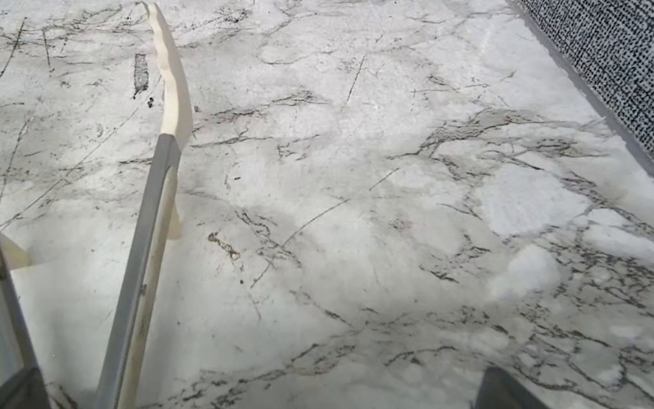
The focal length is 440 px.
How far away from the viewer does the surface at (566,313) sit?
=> 20.9 cm
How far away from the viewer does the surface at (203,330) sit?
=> 18.3 cm
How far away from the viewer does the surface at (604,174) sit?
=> 26.0 cm
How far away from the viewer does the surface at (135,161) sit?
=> 22.8 cm
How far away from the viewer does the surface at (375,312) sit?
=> 19.7 cm
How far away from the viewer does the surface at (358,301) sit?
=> 19.9 cm
